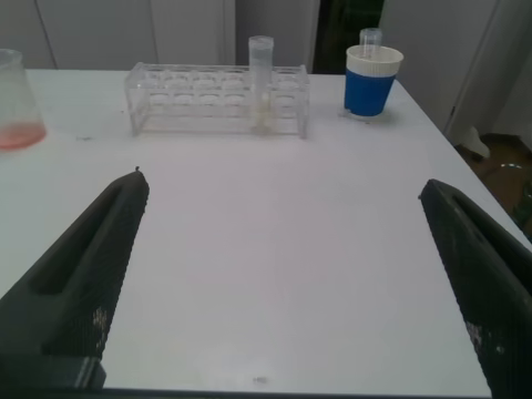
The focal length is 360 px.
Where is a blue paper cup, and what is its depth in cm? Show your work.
Pixel: (371, 72)
Edge pixels: (371, 116), (375, 49)
Size in pixels = √((375 − 371)² + (116 − 49)²) = 67 px
Actual size ≈ 9.4 cm
Distance from the camera = focal length × actual size ÷ size in pixels = 360 × 9.4 ÷ 67 = 50.5 cm
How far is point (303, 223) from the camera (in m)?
0.361
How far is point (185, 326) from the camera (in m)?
0.273
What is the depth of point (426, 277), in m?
0.312
